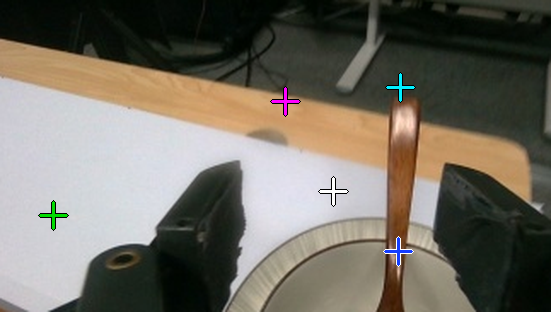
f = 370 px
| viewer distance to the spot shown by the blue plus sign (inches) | 7 |
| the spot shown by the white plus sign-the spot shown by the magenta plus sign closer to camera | spot shown by the white plus sign |
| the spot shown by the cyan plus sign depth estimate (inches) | 57 |
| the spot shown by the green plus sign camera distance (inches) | 13 |
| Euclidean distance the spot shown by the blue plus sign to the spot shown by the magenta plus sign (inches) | 11 |
